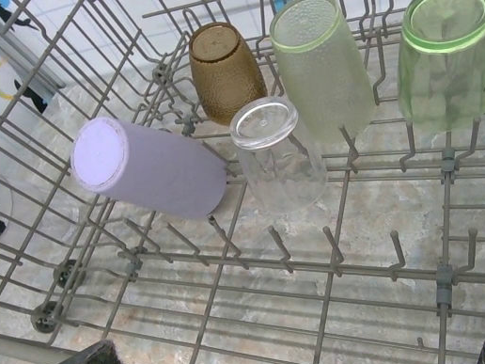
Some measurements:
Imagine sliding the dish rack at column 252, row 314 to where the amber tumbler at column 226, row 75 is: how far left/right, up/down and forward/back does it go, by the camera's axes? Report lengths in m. 0.023 metres to the left, then 0.225 metres up, then 0.009 metres back
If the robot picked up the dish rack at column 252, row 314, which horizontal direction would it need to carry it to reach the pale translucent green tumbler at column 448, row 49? right
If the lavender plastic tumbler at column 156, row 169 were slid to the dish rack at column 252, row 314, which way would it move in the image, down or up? down
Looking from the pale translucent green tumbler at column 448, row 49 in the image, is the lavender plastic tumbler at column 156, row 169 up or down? down
